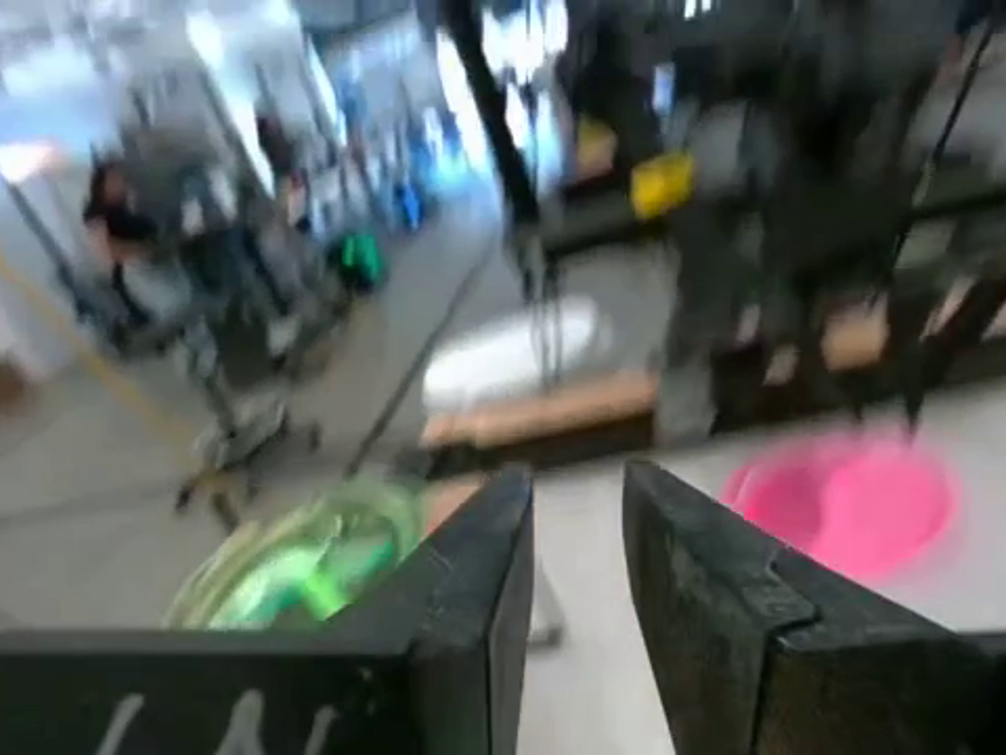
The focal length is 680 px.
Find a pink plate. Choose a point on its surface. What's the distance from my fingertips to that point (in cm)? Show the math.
Where the fingertips would meet: at (577, 502), depth: about 11.0 cm
Pink plate: at (847, 493), depth: about 51.3 cm
Ahead = object depth - fingertip depth = 51.3 - 11.0 = 40.3 cm
Right of the fingertips: about 24.3 cm
Down from the fingertips: about 6.5 cm
Total distance = sqrt(ahead^2 + right^2 + down^2) = sqrt(40.3^2 + 24.3^2 + 6.5^2) = 47.5 cm
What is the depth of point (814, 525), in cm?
49.8
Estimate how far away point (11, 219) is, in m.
4.784
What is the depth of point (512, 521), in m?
0.082
